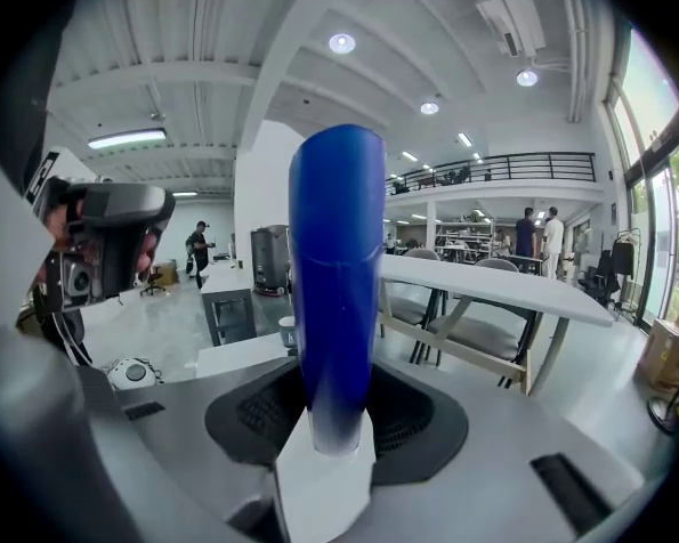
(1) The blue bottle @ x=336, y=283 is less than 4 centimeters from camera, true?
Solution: no
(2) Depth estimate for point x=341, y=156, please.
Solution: 4.6 centimeters
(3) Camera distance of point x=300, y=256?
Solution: 5.8 centimeters
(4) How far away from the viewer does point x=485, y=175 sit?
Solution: 376.1 centimeters
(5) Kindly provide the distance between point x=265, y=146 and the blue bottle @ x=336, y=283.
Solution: 373.6 centimeters
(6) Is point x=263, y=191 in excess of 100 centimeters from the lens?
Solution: yes
